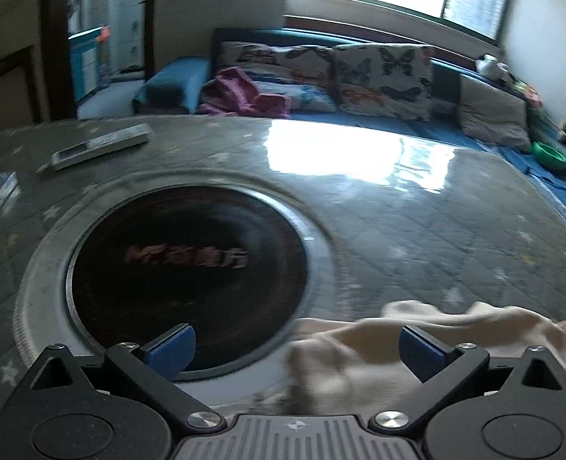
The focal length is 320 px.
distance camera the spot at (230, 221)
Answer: Approximately 338 mm
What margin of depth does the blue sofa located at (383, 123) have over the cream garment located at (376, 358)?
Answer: Approximately 1414 mm
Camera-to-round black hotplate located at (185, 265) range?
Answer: Approximately 286 mm
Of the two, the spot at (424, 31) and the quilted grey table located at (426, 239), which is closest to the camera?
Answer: The quilted grey table located at (426, 239)
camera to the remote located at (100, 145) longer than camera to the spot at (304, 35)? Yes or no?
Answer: No
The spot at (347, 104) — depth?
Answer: Approximately 1678 mm
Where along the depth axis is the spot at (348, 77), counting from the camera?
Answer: Approximately 1683 mm
